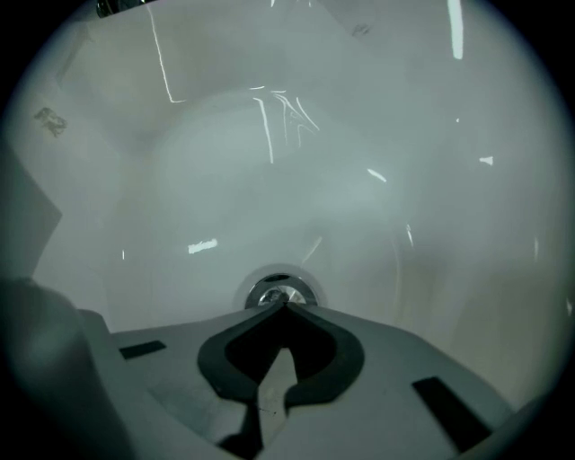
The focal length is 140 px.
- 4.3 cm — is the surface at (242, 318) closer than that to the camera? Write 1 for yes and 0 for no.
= 0
